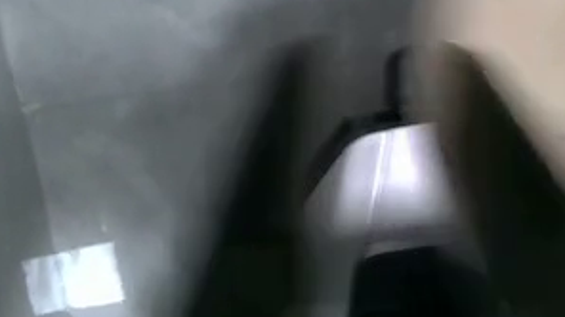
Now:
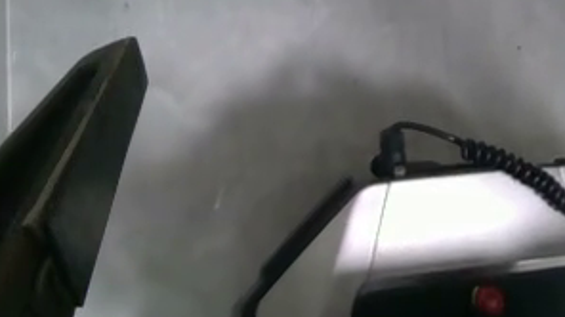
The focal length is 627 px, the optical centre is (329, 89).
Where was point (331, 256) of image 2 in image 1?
[329, 219]
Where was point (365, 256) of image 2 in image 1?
[364, 217]
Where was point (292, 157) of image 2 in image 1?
[318, 67]
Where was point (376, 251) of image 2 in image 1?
[376, 209]
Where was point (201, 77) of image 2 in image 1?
out of view
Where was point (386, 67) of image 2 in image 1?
out of view
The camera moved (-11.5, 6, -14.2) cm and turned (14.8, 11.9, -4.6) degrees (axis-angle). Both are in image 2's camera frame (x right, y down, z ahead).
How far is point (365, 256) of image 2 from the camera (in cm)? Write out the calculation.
Match in image 1: (364, 217)
Lens distortion: small
With the camera's turn undone = (364, 217) rotated by (-14.8, -11.9, 4.6) degrees = (211, 400)
Shift in x = 211 - 365 = -154 px
Pixels from centre = 211 - 329 = -118 px
Depth = (focal length · move right - pixels from centre · move ahead) / shift = (627 · (-11.5) - (-118) · (-14.2)) / (-154) = (-7210.5 - 1675.6) / (-154) = -8886.1 / (-154) = 57.7 cm
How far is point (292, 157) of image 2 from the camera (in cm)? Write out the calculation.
Match in image 1: (318, 67)
Lens distortion: small
With the camera's turn undone = (318, 67) rotated by (-14.8, -11.9, 4.6) degrees = (178, 227)
Shift in x = 178 - 292 = -114 px
Pixels from centre = 178 - 329 = -151 px
Depth = (focal length · move right - pixels from centre · move ahead) / shift = (627 · (-11.5) - (-151) · (-14.2)) / (-114) = (-7210.5 - 2144.2) / (-114) = -9354.7 / (-114) = 82.1 cm
